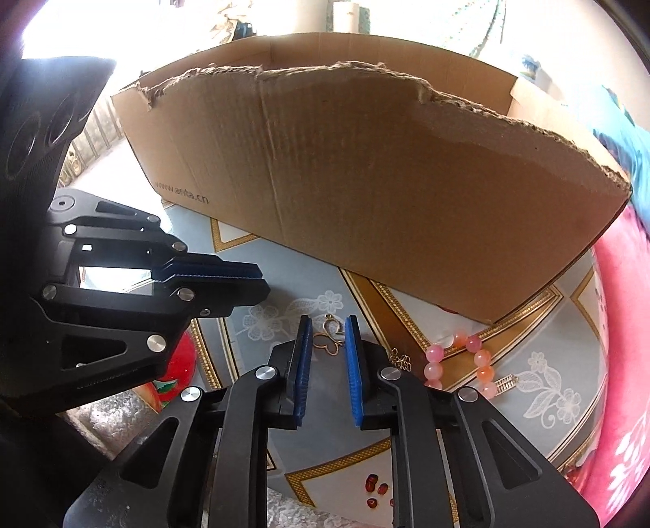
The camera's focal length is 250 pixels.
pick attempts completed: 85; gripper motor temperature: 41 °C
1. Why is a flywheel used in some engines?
It stores rotational energy to keep the engine's motion smooth between power strokes.
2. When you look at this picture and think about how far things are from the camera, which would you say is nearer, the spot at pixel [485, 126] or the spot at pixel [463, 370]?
The spot at pixel [485, 126] sits closer.
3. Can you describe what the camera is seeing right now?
A black gripper with blue-edged fingertips is reaching over a gray-blue patterned surface with gold borders and white flowers. A brown cardboard box with torn edges stands ahead, and a pink and orange bead bracelet and some small gold-colored pieces lie in front of it. Bright pink fabric is visible on the right.
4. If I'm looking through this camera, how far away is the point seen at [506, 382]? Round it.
Depth: 0.11 m.
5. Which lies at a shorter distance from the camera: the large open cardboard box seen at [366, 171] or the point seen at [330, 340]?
The large open cardboard box, I think.
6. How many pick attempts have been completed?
85 pick attempts have been completed.
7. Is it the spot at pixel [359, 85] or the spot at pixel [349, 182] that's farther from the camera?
Looks like the spot at pixel [349, 182].
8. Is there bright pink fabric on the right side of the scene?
Yes, bright pink fabric is on the right side.
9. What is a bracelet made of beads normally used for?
It is normally worn around the wrist as jewelry.
